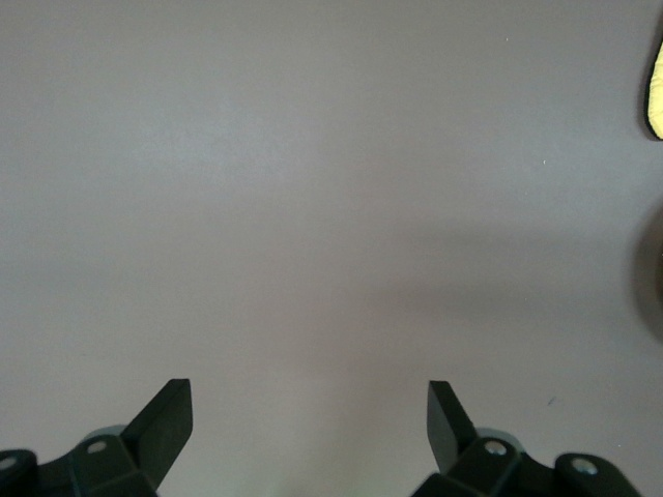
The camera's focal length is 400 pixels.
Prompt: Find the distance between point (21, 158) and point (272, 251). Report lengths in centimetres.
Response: 40.4 centimeters

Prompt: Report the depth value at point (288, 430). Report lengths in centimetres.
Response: 66.3 centimeters

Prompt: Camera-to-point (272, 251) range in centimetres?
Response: 61.3 centimeters

